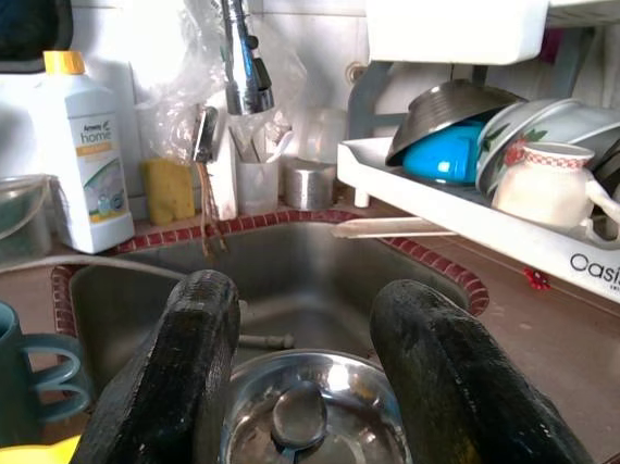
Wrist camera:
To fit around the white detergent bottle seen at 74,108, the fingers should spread 8.9 cm.
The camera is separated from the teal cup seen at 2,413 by 22.4 cm.
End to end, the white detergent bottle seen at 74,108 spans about 22.9 cm.
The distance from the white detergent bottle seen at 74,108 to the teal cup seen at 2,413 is 36.3 cm.
